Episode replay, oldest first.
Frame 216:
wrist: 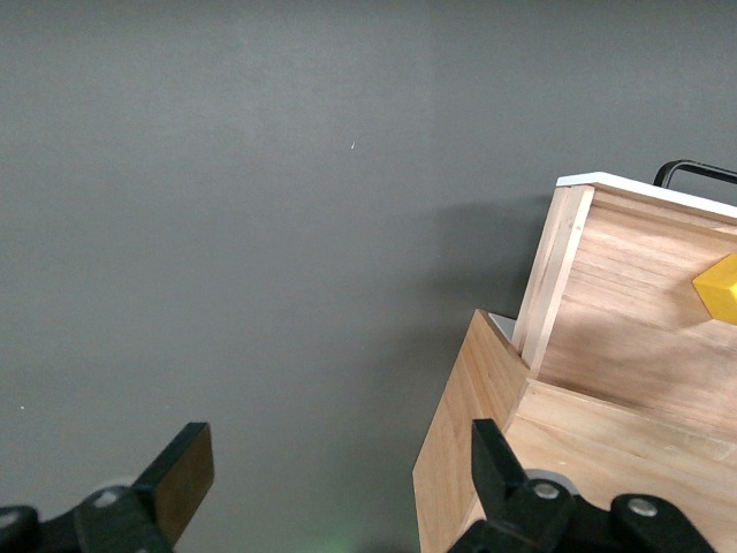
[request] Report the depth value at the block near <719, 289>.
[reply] 40.9 cm or so.
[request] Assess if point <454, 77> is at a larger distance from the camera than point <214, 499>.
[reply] no
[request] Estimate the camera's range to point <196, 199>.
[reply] I'd say 54.7 cm.
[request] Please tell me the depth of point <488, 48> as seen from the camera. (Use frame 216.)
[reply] It's about 49.9 cm away.
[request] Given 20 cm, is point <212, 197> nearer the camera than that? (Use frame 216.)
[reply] no
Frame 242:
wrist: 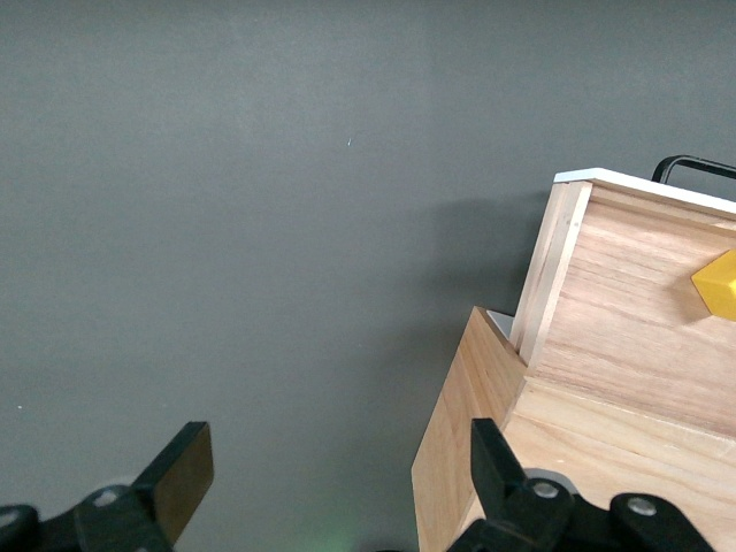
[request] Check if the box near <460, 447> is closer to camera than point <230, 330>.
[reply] yes
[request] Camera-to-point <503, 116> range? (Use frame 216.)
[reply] I'd say 51.7 cm.
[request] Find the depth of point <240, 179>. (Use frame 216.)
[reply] It's about 54.0 cm away.
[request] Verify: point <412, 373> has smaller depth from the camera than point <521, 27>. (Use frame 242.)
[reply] no
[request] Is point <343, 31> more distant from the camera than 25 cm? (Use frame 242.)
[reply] yes
